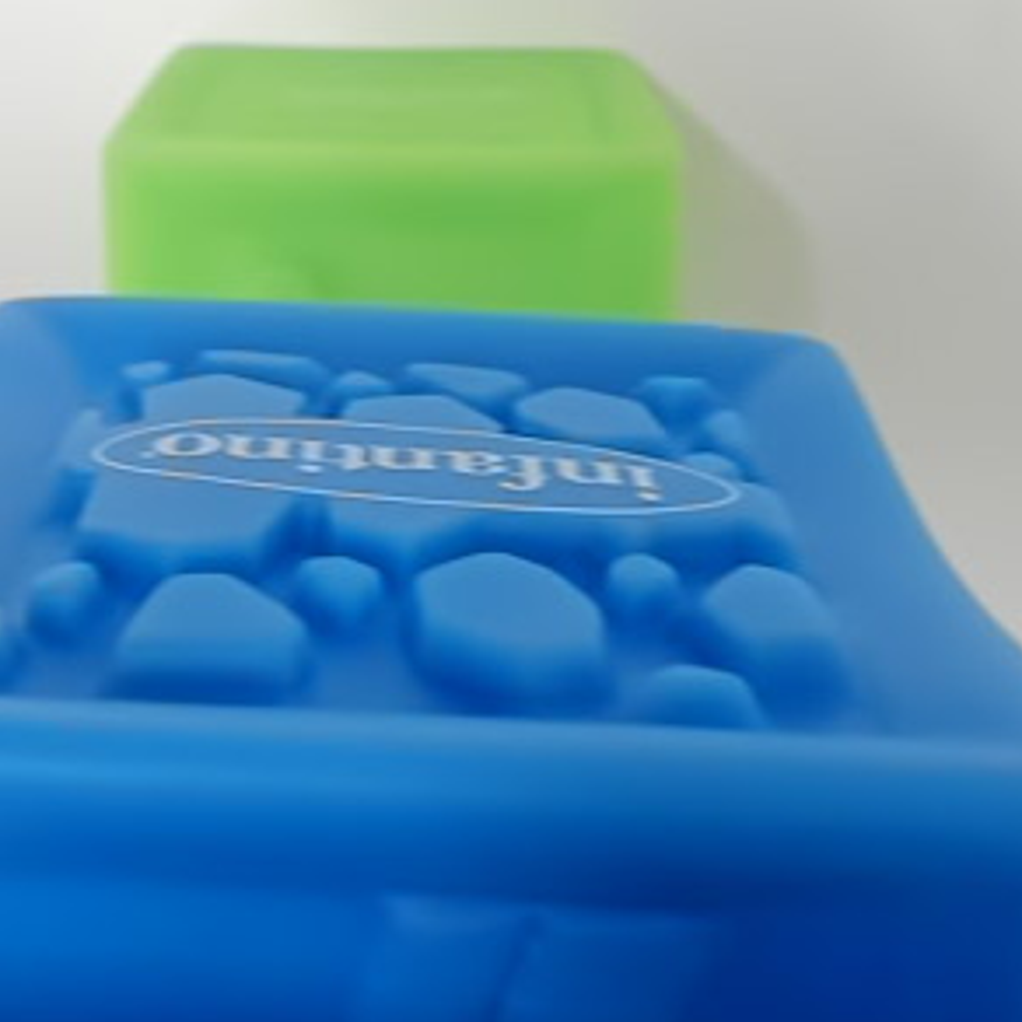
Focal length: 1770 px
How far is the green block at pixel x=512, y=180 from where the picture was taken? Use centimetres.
approx. 16.2 centimetres

